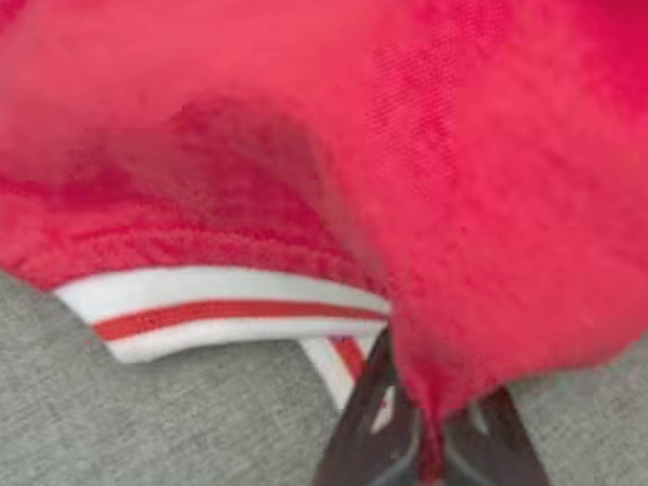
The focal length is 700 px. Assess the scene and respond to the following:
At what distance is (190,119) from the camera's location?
96 millimetres

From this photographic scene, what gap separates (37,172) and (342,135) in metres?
0.058

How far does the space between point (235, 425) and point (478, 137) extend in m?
0.066

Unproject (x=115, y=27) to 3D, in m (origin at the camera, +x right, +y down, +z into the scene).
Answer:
(-0.029, -0.031, 0.107)

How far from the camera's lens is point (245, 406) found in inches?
4.76

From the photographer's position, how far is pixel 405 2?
0.087m

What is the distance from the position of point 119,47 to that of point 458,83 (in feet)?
0.162

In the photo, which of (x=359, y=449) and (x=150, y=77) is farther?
(x=150, y=77)

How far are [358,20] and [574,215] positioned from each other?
0.116 ft

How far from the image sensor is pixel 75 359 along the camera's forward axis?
0.125 m

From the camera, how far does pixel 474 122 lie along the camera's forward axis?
0.272ft

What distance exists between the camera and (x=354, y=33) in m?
0.088

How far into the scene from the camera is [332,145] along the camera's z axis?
8.4 cm

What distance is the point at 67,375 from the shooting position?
0.406 ft

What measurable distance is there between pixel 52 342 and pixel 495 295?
81 millimetres

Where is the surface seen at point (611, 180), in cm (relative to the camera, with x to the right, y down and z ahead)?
(3.5, -0.8, 8.1)

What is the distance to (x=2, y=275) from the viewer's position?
0.435 feet

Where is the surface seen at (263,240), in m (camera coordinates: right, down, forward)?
(-0.009, 0.000, 0.114)
